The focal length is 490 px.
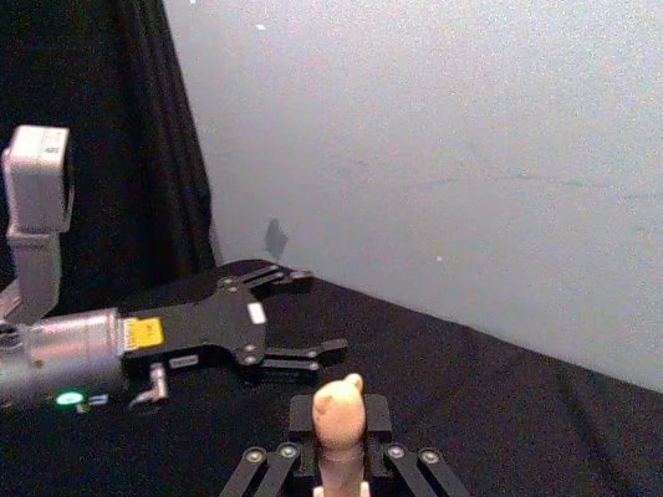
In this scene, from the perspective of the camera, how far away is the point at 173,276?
3.163 feet

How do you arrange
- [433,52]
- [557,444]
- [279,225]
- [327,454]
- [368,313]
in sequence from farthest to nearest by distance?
[279,225], [368,313], [433,52], [557,444], [327,454]

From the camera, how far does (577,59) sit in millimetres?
407

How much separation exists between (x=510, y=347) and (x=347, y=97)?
1.141 feet

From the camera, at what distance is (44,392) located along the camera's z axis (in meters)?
0.290

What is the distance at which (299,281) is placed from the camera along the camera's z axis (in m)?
0.392

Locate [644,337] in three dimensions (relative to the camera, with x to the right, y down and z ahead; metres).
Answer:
(0.272, 0.077, 0.430)

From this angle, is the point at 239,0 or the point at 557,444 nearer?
the point at 557,444

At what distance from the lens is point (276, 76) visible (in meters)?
0.697

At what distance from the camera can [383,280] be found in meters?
0.655

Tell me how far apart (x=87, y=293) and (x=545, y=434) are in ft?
2.700

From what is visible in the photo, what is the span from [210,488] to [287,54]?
538 millimetres

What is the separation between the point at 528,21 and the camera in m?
0.427

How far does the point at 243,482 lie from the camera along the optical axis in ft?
0.389

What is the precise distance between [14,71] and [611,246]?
2.926 ft

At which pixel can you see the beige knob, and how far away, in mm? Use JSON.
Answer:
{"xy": [337, 410], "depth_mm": 142}

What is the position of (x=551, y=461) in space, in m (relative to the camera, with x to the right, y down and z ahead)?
(0.165, 0.160, 0.368)

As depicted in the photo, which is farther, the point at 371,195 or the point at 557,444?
the point at 371,195
